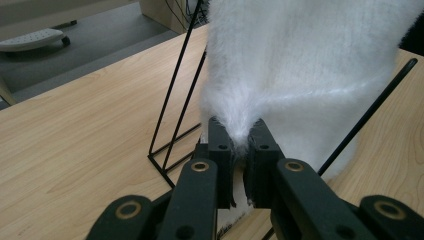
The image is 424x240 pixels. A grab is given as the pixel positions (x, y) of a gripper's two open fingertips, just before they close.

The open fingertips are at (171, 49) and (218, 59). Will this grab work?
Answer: Yes

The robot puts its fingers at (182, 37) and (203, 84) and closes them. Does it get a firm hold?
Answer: Yes

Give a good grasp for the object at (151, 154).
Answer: [[178, 80], [213, 60]]

